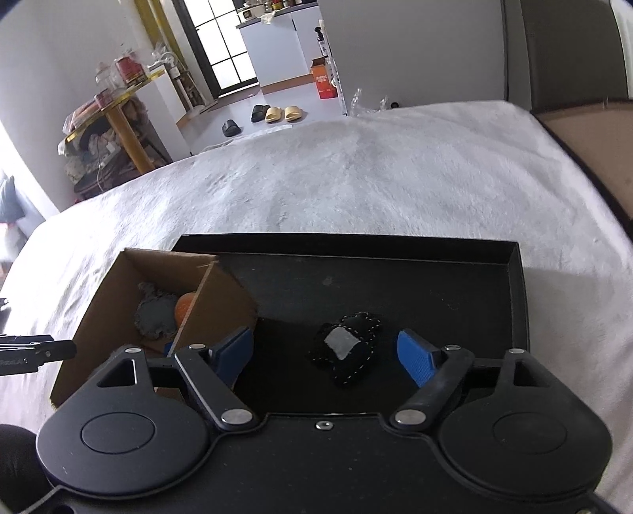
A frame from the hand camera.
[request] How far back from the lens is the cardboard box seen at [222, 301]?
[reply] Roughly 21.5 centimeters.
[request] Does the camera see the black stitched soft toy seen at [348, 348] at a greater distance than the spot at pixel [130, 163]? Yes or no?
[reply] No.
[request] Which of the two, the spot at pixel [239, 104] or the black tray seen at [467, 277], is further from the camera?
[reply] The spot at pixel [239, 104].
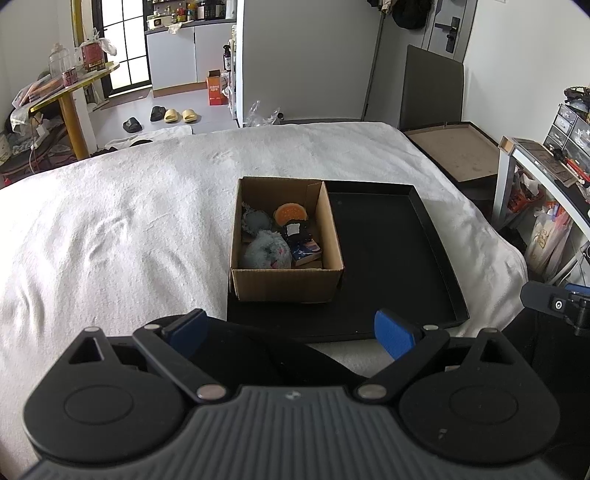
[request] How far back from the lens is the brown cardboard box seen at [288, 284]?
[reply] Roughly 34.9 centimeters.
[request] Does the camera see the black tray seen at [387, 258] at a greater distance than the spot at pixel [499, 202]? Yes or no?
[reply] No.
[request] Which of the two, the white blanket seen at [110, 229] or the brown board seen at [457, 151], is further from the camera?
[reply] The brown board.
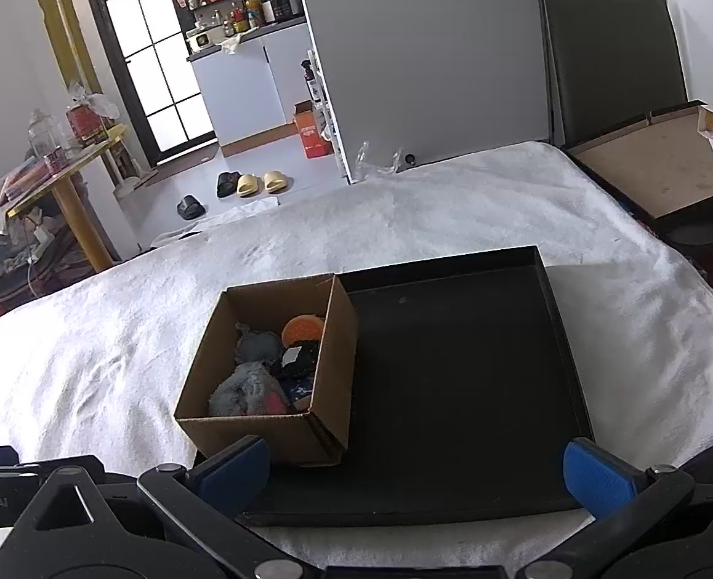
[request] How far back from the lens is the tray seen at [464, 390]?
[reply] Roughly 44.0 centimeters.
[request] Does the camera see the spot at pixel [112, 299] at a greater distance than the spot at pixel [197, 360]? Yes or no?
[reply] Yes.
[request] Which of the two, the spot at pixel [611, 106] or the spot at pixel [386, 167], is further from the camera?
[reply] The spot at pixel [386, 167].
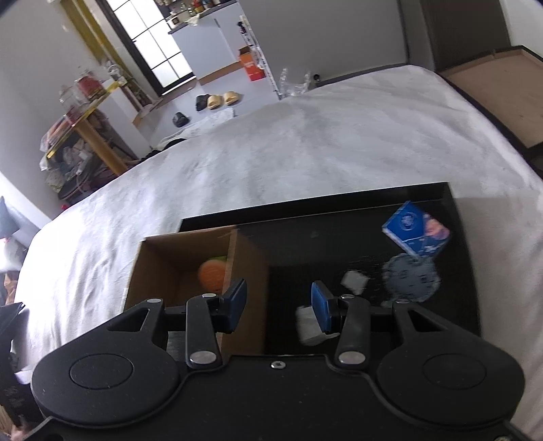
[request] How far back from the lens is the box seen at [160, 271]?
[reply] Roughly 30.5 centimeters.
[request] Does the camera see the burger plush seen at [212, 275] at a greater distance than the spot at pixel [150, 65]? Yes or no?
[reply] No.
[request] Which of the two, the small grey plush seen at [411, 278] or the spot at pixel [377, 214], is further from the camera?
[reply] The spot at pixel [377, 214].
